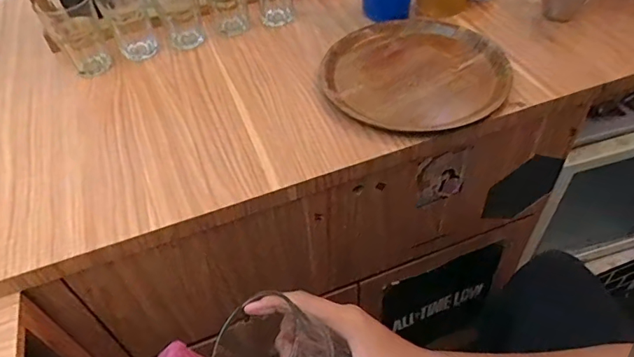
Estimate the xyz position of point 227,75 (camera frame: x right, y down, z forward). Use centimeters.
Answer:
(-15.2, -17.4, 81.0)

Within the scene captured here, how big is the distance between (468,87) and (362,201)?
0.24m

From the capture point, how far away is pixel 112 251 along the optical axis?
60.0 cm

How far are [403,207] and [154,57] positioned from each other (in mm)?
519

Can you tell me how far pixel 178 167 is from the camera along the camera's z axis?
2.206 ft

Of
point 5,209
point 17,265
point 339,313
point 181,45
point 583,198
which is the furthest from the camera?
point 583,198

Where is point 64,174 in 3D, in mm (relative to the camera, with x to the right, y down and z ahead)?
(-360, -5, 677)

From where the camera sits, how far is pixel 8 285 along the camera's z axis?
1.882 ft

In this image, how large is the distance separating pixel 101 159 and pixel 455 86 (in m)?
0.54

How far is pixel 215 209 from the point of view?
2.020ft

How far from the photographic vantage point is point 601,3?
0.83 metres

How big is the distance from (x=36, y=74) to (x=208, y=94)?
340 millimetres

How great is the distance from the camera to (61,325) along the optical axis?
667 millimetres

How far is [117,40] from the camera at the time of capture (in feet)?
2.76

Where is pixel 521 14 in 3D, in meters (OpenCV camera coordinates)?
(0.374, -0.300, 0.870)

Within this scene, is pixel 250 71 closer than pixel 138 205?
No

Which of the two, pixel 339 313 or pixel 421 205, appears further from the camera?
pixel 421 205

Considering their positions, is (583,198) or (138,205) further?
(583,198)

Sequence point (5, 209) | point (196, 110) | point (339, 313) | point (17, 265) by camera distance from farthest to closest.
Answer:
point (196, 110)
point (5, 209)
point (17, 265)
point (339, 313)

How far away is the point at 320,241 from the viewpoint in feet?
2.49

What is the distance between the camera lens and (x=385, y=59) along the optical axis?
77.4 cm

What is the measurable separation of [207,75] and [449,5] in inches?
18.59

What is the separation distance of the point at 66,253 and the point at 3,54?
0.54m
